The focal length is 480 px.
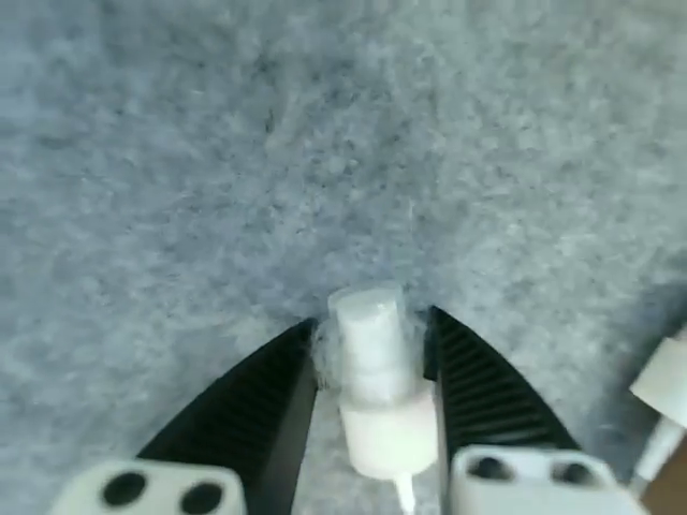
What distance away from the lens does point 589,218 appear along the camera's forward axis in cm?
10.8

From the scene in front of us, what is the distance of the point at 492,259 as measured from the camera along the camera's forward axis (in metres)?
0.109

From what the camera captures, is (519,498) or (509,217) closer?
(519,498)

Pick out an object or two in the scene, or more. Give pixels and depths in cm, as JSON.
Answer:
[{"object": "grey counter", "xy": [215, 162], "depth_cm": 9.8}]

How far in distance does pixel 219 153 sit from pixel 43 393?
0.232 ft

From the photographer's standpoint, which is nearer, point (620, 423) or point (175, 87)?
point (175, 87)

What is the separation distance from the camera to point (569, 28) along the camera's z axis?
0.096 metres

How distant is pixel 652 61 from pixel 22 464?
0.172 m

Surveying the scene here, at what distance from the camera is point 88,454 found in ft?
0.387

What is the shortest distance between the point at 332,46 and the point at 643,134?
0.068m

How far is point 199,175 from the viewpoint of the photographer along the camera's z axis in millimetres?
99

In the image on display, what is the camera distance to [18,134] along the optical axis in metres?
0.095

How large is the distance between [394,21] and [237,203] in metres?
0.047

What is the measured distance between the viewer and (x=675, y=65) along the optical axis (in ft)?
0.325

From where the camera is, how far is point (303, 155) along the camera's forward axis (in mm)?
99

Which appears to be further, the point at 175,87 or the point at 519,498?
the point at 175,87

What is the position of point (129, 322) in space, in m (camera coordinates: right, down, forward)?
(-0.047, 0.015, 0.108)

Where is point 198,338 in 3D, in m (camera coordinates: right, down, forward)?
(-0.033, 0.019, 0.110)
